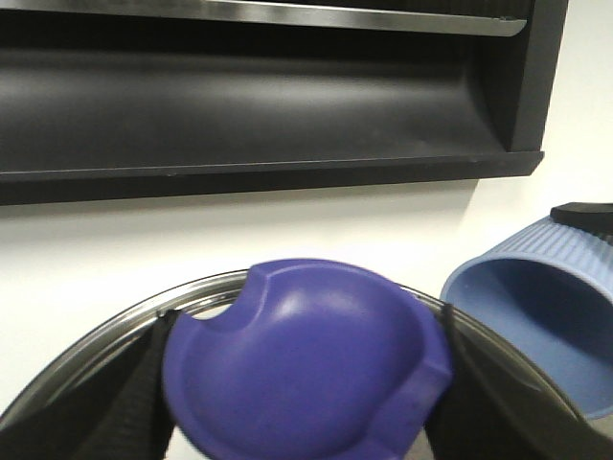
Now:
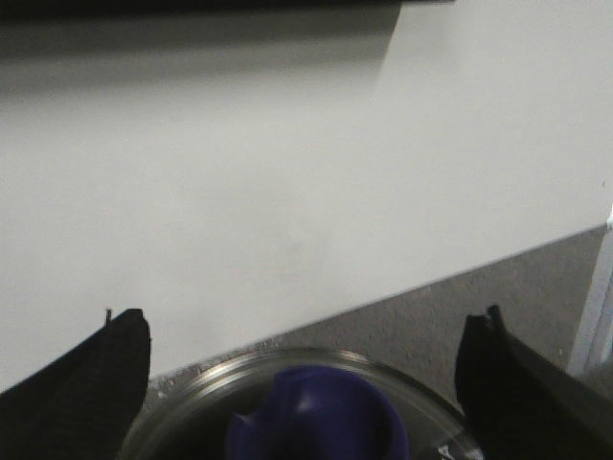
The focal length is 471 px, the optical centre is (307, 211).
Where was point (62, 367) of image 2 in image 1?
on the gripper
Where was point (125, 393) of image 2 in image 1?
on the gripper
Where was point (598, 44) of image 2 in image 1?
out of view
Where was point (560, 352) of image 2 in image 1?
out of view
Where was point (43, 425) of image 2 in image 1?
on the gripper
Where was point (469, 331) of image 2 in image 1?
on the gripper
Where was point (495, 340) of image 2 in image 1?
on the gripper
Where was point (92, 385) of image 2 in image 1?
on the gripper
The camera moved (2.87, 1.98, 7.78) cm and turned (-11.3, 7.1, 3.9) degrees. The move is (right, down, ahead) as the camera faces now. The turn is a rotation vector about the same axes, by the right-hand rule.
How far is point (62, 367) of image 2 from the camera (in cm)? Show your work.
In image 1: it moves with the camera, so can't triangulate
Depth ≈ 8.2 cm
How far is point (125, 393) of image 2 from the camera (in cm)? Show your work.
In image 1: it moves with the camera, so can't triangulate
Depth ≈ 9.9 cm
